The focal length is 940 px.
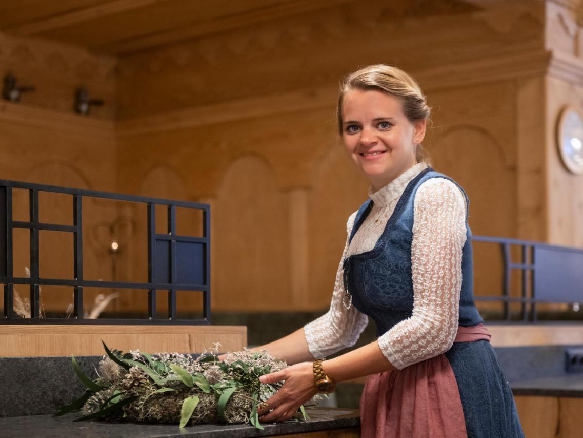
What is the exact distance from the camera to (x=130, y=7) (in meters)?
7.19

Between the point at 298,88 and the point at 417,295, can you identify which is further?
the point at 298,88

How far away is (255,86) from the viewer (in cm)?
808

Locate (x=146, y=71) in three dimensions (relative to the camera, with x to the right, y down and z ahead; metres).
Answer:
(-1.37, -1.39, 8.86)

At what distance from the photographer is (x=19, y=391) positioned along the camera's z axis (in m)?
2.19

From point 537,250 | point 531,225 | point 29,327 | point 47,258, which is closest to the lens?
point 29,327

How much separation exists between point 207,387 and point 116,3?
5.69m

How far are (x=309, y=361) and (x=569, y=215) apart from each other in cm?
481

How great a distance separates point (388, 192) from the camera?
6.89 feet

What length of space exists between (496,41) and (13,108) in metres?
4.10

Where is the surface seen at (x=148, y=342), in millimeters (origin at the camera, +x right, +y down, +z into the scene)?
(-412, 356, 2703)

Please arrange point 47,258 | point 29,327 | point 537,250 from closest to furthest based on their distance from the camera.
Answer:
point 29,327, point 537,250, point 47,258

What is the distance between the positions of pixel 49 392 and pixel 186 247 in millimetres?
953

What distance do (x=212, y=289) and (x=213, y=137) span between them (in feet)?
4.42

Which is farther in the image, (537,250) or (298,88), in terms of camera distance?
(298,88)

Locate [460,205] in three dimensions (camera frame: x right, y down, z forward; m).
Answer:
(0.35, -0.03, 1.97)

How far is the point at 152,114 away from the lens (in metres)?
8.82

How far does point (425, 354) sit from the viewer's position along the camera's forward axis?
1.94 meters

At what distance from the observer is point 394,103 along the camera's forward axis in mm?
2042

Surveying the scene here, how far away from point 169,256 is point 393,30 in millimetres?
4633

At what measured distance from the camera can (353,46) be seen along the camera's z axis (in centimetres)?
743

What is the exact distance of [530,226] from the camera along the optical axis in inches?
257

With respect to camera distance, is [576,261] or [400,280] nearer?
[400,280]
